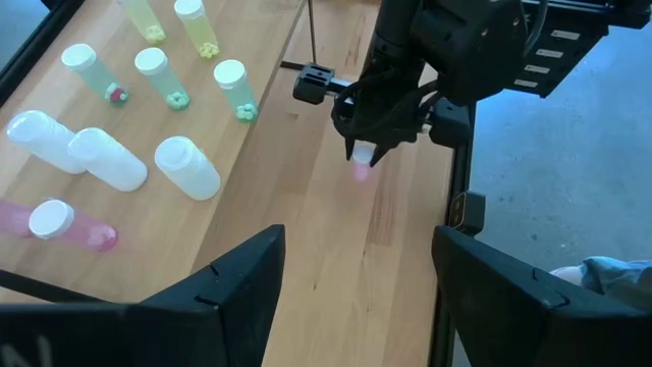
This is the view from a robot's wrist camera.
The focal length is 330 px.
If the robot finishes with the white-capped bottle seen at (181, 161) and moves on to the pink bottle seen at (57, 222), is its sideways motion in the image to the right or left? Left.
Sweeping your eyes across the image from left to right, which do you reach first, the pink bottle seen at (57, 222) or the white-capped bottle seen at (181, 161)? The pink bottle.
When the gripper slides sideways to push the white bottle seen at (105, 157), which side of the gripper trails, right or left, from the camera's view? Right.
